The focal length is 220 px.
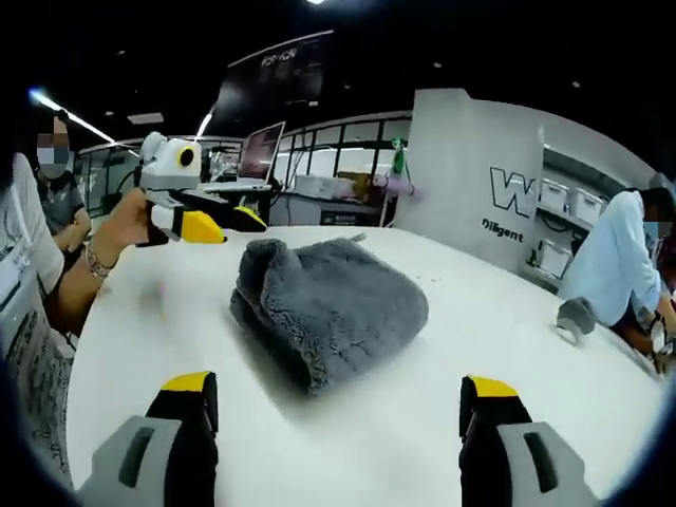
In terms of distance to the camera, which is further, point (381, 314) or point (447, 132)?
point (447, 132)

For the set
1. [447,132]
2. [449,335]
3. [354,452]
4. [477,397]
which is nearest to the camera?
[477,397]

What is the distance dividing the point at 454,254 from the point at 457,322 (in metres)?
0.607

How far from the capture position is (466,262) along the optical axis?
73.4 cm

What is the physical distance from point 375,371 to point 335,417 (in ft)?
0.228

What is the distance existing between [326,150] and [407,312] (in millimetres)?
4817

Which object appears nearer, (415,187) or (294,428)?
(294,428)

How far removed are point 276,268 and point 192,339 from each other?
126 mm

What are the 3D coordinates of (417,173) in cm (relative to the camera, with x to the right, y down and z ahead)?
(95.0, -119.7, 240.6)

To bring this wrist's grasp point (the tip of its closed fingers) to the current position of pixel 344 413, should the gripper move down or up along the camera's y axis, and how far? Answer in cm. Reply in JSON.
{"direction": "down", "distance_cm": 5.7}

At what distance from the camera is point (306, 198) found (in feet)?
7.197

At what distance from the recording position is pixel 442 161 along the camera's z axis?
2205 mm

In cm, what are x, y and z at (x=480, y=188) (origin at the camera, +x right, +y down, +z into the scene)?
(159.8, -95.1, 204.1)

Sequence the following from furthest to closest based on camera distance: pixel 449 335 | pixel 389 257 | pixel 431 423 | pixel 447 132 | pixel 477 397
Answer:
1. pixel 447 132
2. pixel 389 257
3. pixel 449 335
4. pixel 431 423
5. pixel 477 397

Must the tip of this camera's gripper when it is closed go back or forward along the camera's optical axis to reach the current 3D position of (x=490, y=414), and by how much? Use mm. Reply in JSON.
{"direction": "back", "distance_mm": 69}

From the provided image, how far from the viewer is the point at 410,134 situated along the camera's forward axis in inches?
91.86

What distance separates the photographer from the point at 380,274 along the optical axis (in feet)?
0.774

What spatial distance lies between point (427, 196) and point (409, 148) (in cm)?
67.8

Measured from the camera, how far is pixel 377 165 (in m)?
3.430

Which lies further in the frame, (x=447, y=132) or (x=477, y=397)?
(x=447, y=132)

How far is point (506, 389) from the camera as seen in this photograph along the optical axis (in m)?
0.072

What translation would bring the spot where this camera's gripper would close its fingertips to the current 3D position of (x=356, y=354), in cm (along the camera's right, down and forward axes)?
(0.1, 0.7, 3.2)

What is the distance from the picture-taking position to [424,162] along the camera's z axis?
232.8 centimetres

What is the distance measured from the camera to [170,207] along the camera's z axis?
18.3 cm

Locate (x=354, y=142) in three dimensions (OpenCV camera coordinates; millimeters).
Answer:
(280, -2472, 3714)

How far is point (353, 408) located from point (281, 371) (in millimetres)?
72

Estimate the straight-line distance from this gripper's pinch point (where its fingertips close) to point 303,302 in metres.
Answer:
0.065
